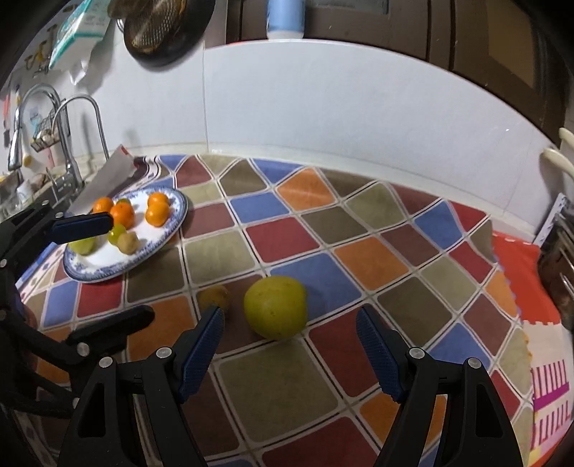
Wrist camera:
What's the camera's distance to the spot at pixel 451,283, in inches? -> 8in
Length of the straight line joining the spot at pixel 367,334 and the spot at pixel 303,258, in inches? -> 6in
At what distance from the camera does the spot at pixel 230,126 appear, in inches? -> 13in
Tell me how far into the scene the spot at pixel 373,102 sits, measured from the camera. Use inches. -> 10in
If I'm looking through this camera, how far away is the spot at pixel 367,334, in inches? -> 4in
what depth is the spot at pixel 303,258 at
Use inches. -> 9in
